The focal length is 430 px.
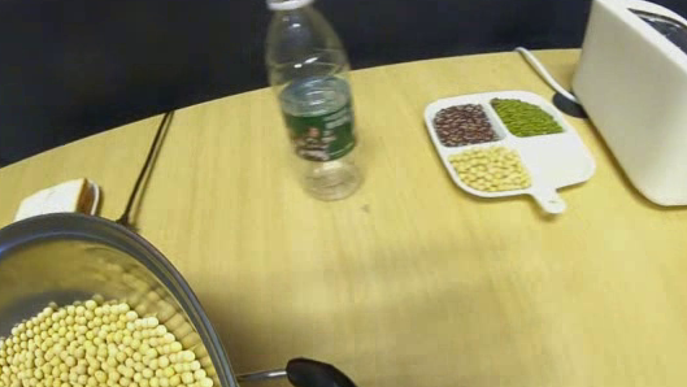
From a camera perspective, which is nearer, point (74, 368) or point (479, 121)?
point (74, 368)

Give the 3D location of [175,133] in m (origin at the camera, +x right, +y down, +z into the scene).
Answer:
(-0.223, -0.096, 0.524)

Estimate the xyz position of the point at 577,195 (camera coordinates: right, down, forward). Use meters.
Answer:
(0.230, -0.003, 0.363)

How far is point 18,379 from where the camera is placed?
16.9 cm

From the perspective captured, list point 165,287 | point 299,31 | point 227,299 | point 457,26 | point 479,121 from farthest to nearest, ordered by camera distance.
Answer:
1. point 457,26
2. point 479,121
3. point 227,299
4. point 299,31
5. point 165,287

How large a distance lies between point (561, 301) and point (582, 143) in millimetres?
198

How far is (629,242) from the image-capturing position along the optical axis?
0.317m

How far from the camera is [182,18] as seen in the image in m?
0.494

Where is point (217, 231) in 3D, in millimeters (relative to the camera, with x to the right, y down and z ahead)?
(-123, 42, 391)

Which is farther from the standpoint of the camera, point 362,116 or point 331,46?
point 362,116

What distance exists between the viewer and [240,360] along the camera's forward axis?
293 millimetres

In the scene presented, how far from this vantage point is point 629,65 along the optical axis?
0.316 m

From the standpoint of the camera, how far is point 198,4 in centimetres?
48.1

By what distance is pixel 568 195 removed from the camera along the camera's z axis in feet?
1.197

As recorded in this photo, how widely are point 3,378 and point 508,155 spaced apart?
1.513 ft

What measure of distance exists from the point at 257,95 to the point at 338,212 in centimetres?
26.9

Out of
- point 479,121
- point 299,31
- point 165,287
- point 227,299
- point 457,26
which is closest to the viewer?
point 165,287

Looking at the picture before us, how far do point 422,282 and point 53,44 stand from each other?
23.93 inches

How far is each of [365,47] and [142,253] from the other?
1.695 feet

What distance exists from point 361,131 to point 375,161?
5.8 cm

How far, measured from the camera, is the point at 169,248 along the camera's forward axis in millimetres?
383

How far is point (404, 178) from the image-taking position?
1.340 ft

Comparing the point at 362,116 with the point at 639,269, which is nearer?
the point at 639,269
